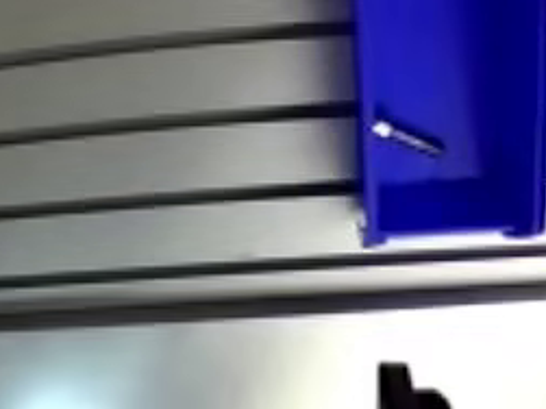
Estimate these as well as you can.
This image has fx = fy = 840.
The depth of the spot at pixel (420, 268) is 53.8 centimetres.
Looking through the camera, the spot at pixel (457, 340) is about 53.9 centimetres away.
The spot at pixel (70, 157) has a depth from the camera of 51.7 centimetres.
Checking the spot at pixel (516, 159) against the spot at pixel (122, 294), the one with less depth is the spot at pixel (516, 159).
